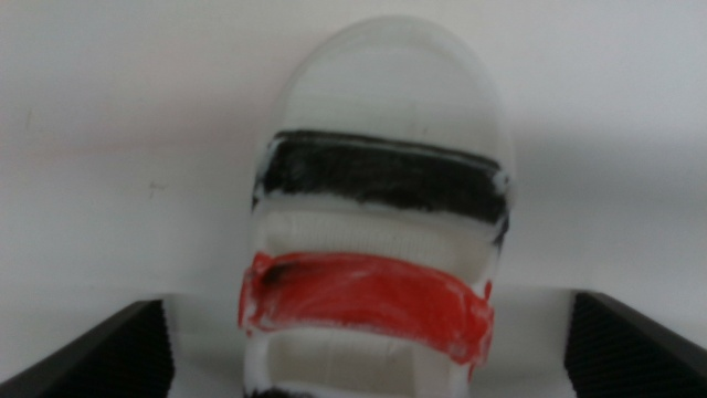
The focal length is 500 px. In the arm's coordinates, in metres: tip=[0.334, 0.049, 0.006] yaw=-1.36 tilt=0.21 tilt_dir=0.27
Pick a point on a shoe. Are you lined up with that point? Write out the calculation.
Shoe: at (381, 210)
Spot straight below the gripper: (377, 336)
Gap right in the image ≈ -0.001 m
Gap up in the image ≈ 0.035 m
Image right, in the arm's axes = (cos(yaw), sin(yaw)) = (cos(-1.36), sin(-1.36)) = (0.209, -0.978)
Image up, in the arm's axes = (-sin(yaw), cos(yaw)) = (0.978, 0.209)
Move = gap right × image right + gap up × image up = -0.001 × (0.209, -0.978) + 0.035 × (0.978, 0.209) = (0.034, 0.008) m
Target = tip + move = (0.334, 0.049) + (0.034, 0.008) = (0.368, 0.057) m
Distance to move = √(0.034² + 0.008²) = 0.035 m
Lined up (within 0.02 m)? 0.035 ≥ 0.02, so no
